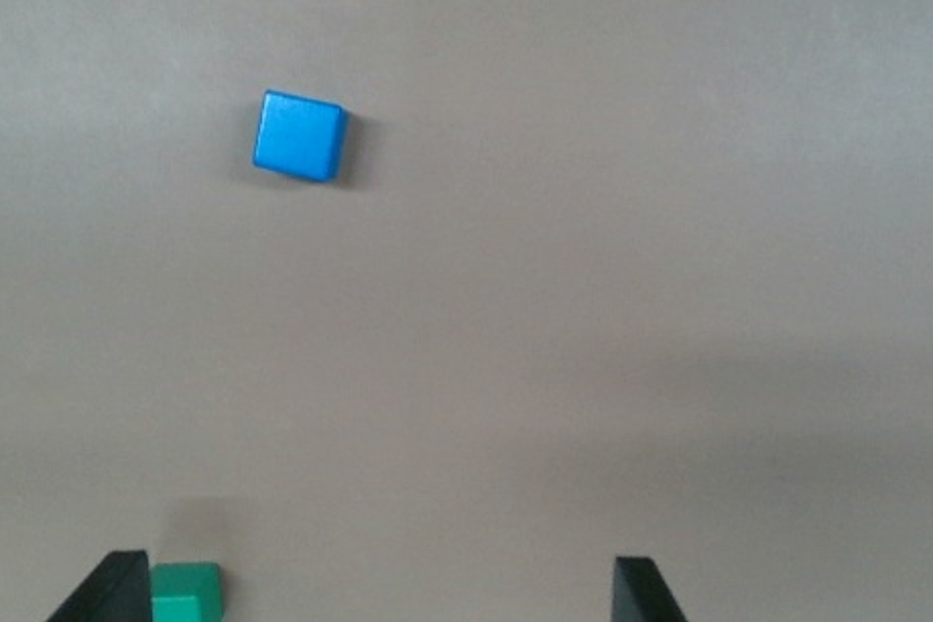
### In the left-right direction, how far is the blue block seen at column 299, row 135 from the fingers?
left: 7.8 cm

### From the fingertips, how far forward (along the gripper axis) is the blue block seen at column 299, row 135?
36.0 cm

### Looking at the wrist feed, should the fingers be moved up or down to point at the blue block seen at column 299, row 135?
up

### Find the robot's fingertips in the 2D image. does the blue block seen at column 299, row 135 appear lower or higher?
higher

